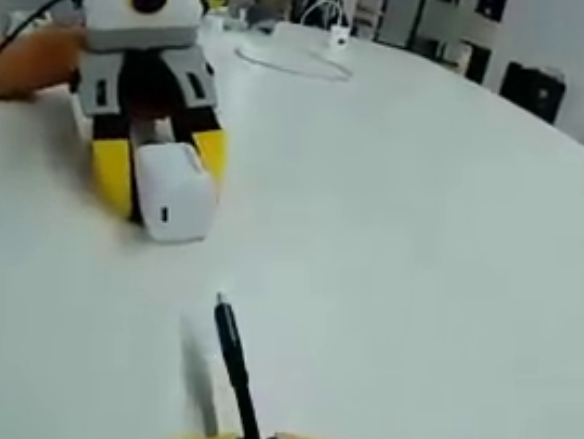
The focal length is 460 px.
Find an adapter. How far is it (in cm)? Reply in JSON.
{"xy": [174, 193], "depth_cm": 22.3}
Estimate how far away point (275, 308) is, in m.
0.204
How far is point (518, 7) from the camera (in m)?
2.684
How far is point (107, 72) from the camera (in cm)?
27.2
